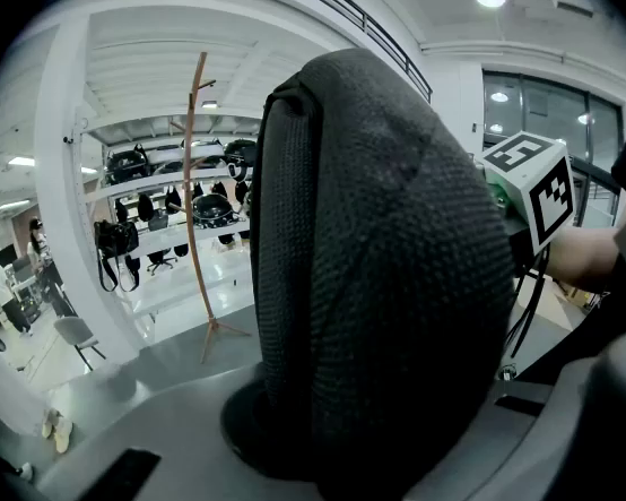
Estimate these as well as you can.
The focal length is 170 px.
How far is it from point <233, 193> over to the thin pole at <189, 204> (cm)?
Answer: 114.8 centimetres
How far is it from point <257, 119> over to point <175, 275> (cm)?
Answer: 154.6 centimetres
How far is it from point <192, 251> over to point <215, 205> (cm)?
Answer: 56.8 centimetres
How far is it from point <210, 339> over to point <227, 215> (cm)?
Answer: 98.7 centimetres
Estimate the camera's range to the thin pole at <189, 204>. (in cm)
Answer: 78.0 centimetres
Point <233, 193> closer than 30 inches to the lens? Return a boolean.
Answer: False
